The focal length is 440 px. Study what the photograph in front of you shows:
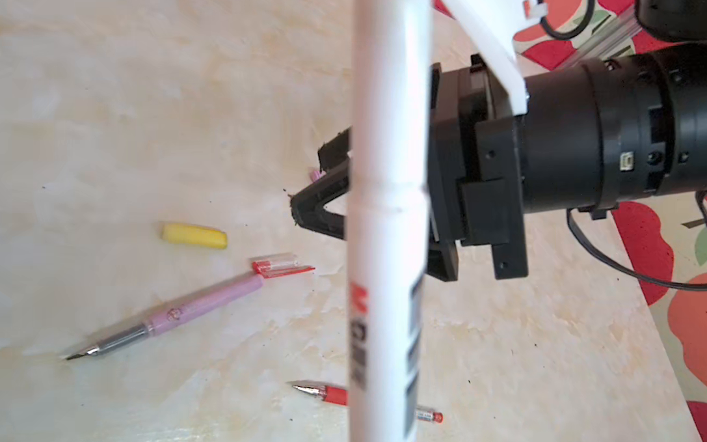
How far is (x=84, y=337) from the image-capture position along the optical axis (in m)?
0.257

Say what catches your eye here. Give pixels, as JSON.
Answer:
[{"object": "white pen", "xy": [387, 172]}]

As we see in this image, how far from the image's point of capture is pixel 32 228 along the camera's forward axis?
0.265 metres

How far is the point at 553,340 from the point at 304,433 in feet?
1.113

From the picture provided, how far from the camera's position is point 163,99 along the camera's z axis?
0.348 m

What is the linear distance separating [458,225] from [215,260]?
204 mm

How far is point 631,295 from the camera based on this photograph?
2.181 feet

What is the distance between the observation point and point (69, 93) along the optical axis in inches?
12.18

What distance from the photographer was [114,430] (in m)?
0.246

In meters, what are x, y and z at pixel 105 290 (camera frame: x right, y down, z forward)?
(-0.149, 0.040, 0.273)

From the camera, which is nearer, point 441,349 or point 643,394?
point 441,349

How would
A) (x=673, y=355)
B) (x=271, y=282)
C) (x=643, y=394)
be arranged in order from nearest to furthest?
(x=271, y=282)
(x=643, y=394)
(x=673, y=355)

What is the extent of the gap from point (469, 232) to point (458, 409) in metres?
0.268

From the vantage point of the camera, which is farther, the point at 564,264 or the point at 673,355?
the point at 673,355

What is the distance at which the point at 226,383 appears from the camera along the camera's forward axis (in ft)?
0.943

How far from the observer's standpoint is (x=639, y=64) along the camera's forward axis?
0.166 meters

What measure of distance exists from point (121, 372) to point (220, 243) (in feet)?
0.314

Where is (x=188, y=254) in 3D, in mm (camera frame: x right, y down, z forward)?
(-113, 22, 308)
